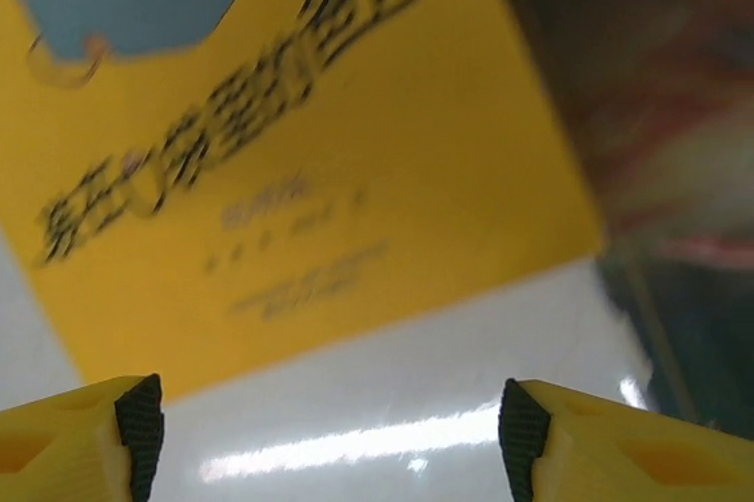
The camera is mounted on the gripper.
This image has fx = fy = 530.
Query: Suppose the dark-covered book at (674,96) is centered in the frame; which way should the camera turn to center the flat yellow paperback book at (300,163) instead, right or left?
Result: left
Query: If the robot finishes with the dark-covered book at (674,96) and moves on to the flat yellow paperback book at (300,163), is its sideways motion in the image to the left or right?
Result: left
